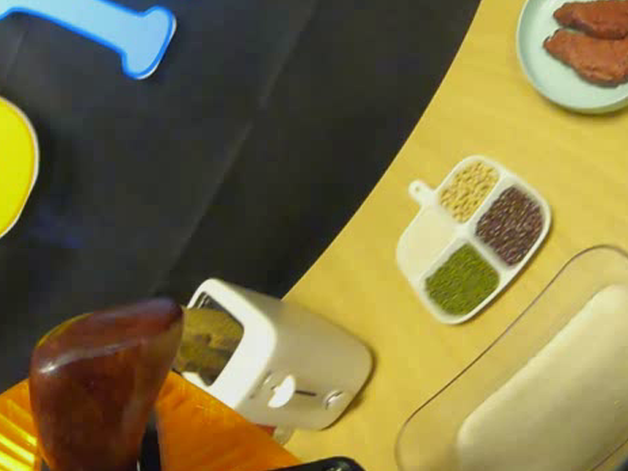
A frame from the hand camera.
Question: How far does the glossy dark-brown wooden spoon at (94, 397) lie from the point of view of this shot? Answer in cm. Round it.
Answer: The scene depth at the glossy dark-brown wooden spoon at (94, 397) is 7 centimetres.

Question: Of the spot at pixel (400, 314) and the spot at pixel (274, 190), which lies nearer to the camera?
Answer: Comparing the spot at pixel (400, 314) with the spot at pixel (274, 190), the nearer to the camera is the spot at pixel (400, 314).

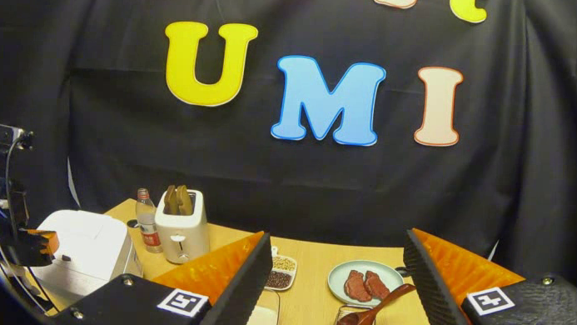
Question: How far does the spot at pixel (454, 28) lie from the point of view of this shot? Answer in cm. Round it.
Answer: The scene depth at the spot at pixel (454, 28) is 67 centimetres.

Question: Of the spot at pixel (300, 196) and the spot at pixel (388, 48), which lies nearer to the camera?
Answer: Comparing the spot at pixel (300, 196) with the spot at pixel (388, 48), the nearer to the camera is the spot at pixel (388, 48).

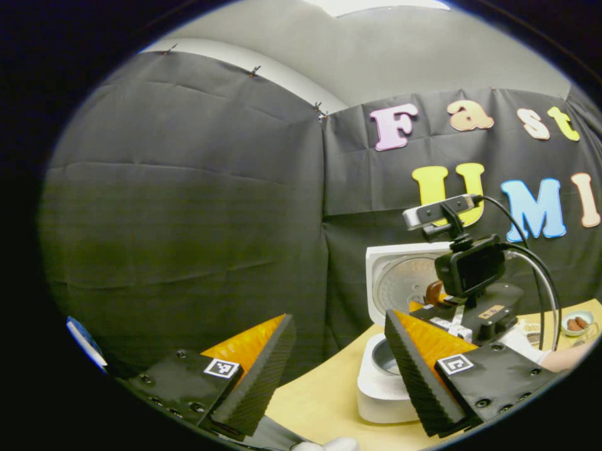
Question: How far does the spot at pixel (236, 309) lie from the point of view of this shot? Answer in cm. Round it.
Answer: The scene depth at the spot at pixel (236, 309) is 72 centimetres.

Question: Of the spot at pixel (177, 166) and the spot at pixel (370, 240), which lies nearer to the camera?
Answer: Comparing the spot at pixel (177, 166) with the spot at pixel (370, 240), the nearer to the camera is the spot at pixel (177, 166).

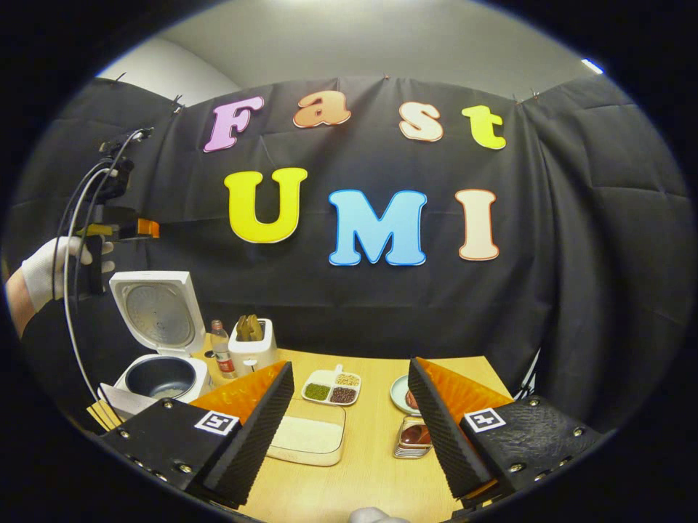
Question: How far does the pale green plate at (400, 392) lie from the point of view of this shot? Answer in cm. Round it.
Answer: The scene depth at the pale green plate at (400, 392) is 52 centimetres.

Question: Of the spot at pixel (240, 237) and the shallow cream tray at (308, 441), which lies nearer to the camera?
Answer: Comparing the spot at pixel (240, 237) with the shallow cream tray at (308, 441), the nearer to the camera is the shallow cream tray at (308, 441).

